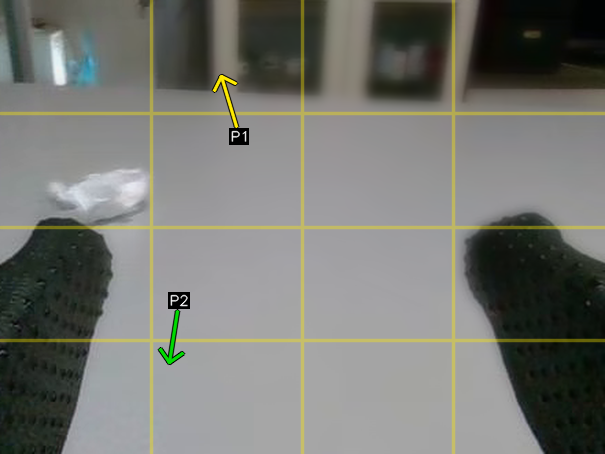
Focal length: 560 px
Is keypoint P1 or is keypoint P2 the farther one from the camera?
That would be keypoint P1.
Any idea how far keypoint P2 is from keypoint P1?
About 110.4 centimetres apart.
